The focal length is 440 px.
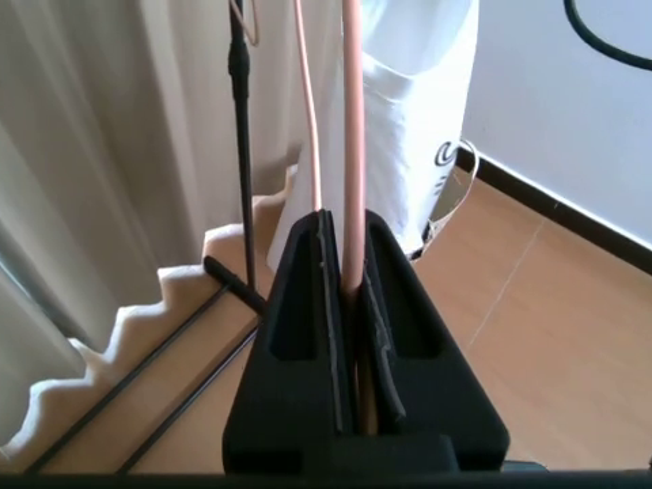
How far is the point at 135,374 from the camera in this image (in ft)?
3.776

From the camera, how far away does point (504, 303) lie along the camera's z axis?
1.465 m

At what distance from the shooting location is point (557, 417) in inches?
49.60

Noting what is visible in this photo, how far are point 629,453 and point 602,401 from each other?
0.138 metres

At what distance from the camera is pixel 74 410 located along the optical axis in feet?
3.552

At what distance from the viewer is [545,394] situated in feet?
4.248

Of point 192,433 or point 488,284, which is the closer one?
point 192,433

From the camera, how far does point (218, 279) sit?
1.348 metres

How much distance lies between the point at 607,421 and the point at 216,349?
111.8 centimetres

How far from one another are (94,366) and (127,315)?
0.524 feet

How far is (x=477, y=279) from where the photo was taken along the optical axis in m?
1.517

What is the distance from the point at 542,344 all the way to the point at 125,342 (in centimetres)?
124.2

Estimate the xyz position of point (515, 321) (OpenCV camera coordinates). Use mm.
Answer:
(601, 244, 1429)

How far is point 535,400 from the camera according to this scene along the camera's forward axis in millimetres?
1285

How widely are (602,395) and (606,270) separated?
0.473m

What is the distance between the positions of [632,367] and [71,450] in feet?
5.199

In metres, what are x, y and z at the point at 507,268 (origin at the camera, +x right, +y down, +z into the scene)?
(0.625, 0.082, 1.554)

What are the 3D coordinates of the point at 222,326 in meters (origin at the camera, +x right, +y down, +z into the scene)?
(-0.303, 0.239, 1.272)

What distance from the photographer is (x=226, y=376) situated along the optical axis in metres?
1.187
